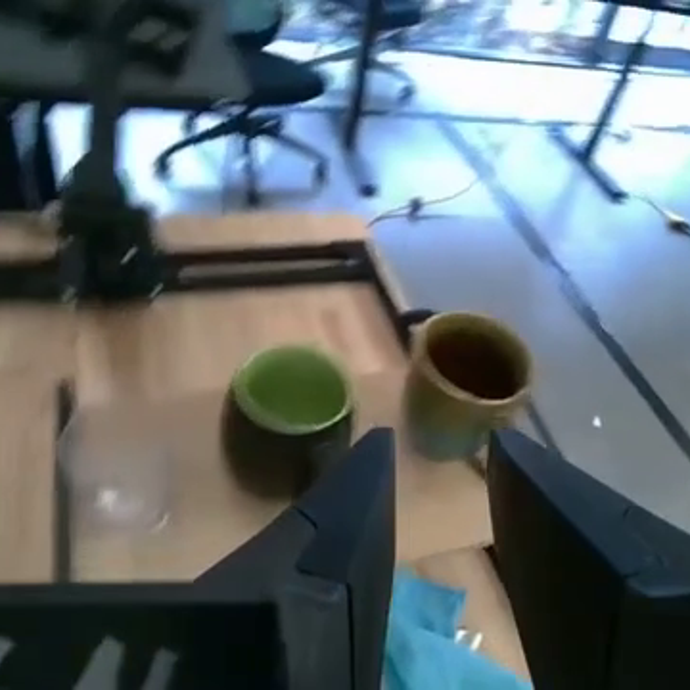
1. If a robot sorting these two by position mixed up its rule and ordered them right-to-left instead of left-to-right, which comes first, the dark green mug at x=265, y=414 or the brown-tan mug at x=468, y=372?
The brown-tan mug
2. From the camera's view, is the claim 'the brown-tan mug at x=468, y=372 is not left of the dark green mug at x=265, y=414' mistaken?
No
